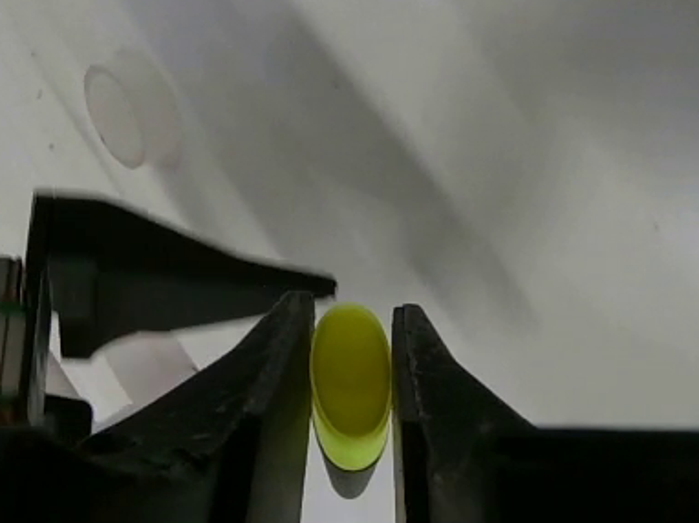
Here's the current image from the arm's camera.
Q: Identify whichever of the surface at x=215, y=138 and the surface at x=500, y=181 lies farther from the camera. Answer in a sentence.
A: Checking the surface at x=215, y=138 against the surface at x=500, y=181, the farther from the camera turns out to be the surface at x=215, y=138.
Q: how far is it the surface at x=441, y=196 to the surface at x=86, y=116
Answer in a sentence.
A: As the crow flies, the surface at x=441, y=196 to the surface at x=86, y=116 is 249 millimetres.
Q: How long would a straight line from the surface at x=634, y=32 to the surface at x=215, y=224 be? Answer in a sentence.
A: The estimated distance from the surface at x=215, y=224 to the surface at x=634, y=32 is 234 millimetres.
Q: what is distance of the surface at x=346, y=35 to the camera
Answer in a sentence.
A: The surface at x=346, y=35 sits 231 millimetres from the camera.
Q: Please report the distance between the lens and the surface at x=634, y=32. Answer in a sentence.
A: From where the picture was taken, the surface at x=634, y=32 is about 164 millimetres away.
